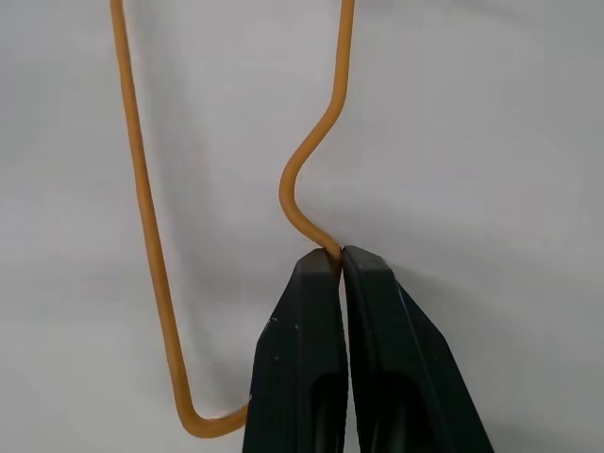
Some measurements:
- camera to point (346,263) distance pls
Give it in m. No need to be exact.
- approx. 0.09 m
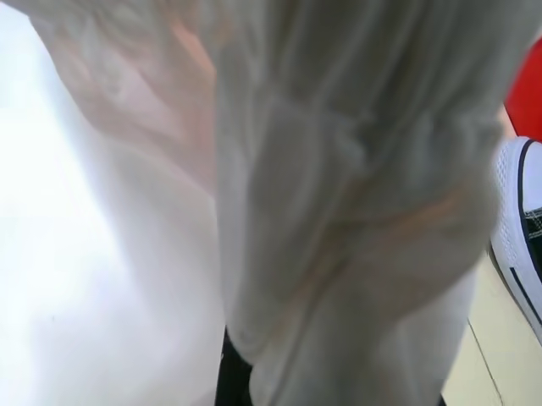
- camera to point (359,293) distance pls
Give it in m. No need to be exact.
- approx. 0.06 m
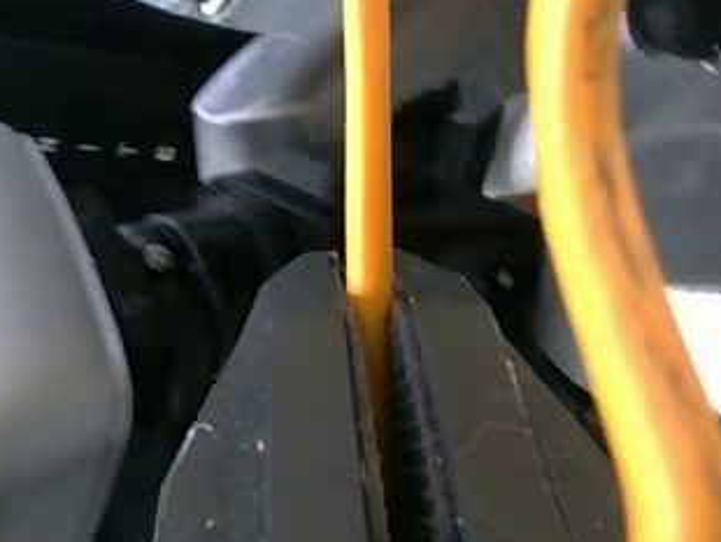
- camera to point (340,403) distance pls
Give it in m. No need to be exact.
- approx. 0.07 m
